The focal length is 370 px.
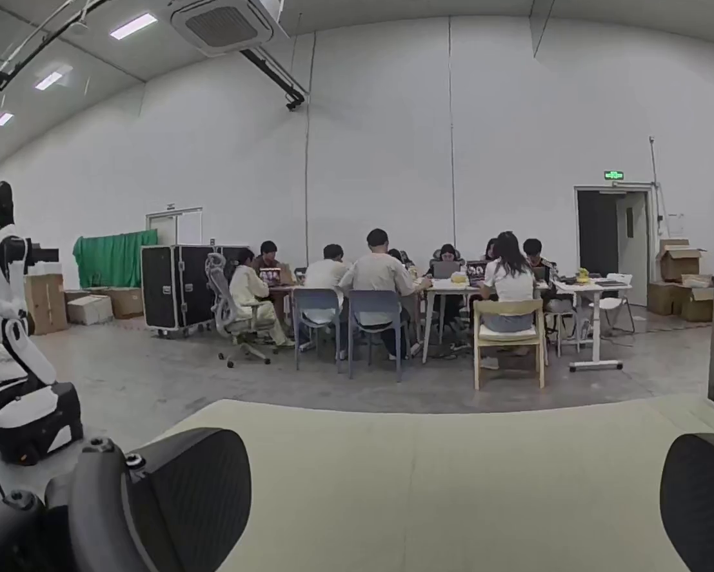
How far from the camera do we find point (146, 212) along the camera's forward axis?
24.804 ft

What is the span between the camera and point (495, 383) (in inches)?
109.93

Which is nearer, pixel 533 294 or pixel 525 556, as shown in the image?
pixel 525 556

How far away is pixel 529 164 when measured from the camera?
5.291 metres

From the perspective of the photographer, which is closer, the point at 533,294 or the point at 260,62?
the point at 533,294

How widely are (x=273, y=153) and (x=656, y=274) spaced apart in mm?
7307

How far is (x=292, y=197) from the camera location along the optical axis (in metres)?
6.486

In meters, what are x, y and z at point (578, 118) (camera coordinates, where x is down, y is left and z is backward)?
(-2.878, -3.632, -4.955)

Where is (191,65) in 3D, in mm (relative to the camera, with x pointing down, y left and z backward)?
(-4758, 4117, -7032)

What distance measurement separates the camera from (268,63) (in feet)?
16.071

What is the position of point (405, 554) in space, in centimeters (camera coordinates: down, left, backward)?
(53.7, -5.8, -61.1)

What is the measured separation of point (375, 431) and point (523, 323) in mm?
1907

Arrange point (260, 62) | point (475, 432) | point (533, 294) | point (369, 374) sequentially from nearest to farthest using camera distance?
point (475, 432)
point (533, 294)
point (369, 374)
point (260, 62)

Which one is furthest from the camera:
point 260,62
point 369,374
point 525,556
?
point 260,62

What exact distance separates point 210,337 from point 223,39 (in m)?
3.875

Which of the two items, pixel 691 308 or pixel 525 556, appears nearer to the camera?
pixel 525 556

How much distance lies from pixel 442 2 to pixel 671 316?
662.7cm

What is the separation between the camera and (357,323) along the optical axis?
127.05 inches

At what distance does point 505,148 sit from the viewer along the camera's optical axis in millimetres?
5378

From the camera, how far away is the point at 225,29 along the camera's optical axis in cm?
294.9

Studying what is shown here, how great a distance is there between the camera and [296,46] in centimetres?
629.0

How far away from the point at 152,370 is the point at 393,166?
4.652m

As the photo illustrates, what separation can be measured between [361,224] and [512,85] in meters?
3.570
